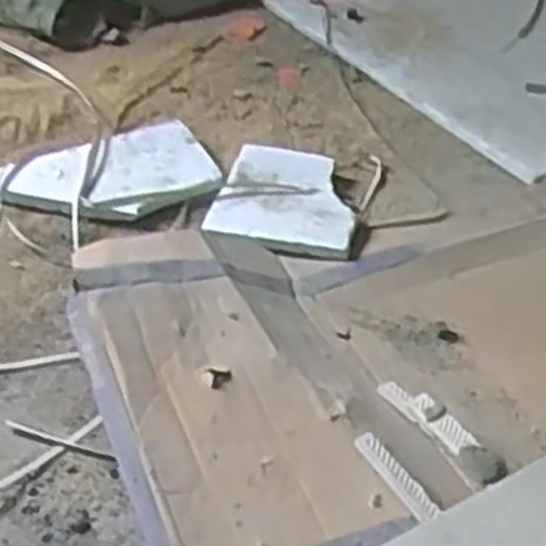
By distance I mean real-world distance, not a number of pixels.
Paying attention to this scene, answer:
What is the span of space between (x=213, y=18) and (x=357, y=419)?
1019 millimetres

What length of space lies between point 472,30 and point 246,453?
1.040 m

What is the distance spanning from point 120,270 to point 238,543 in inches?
14.31

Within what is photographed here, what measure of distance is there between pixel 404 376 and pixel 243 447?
0.247 m

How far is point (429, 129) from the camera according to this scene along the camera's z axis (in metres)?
1.498

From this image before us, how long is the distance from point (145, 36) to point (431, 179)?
0.621 meters

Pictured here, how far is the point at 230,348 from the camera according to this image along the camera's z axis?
1062 millimetres

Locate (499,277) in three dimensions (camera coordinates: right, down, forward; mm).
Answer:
(295, 7, 1258)

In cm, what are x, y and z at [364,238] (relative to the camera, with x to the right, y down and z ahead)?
(12.4, -4.4, 130.6)

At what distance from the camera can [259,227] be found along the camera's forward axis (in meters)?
1.291

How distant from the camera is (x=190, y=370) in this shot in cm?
103.9

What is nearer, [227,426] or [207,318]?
[227,426]

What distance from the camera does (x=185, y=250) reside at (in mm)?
1173

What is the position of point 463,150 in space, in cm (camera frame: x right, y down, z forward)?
(28.6, -18.1, 146.5)

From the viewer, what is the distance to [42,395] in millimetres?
1095

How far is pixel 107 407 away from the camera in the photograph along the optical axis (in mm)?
988

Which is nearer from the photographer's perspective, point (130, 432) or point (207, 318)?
point (130, 432)

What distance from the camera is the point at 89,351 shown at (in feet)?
3.398

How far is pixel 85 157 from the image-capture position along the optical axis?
1390 millimetres

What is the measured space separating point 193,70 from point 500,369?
0.782m
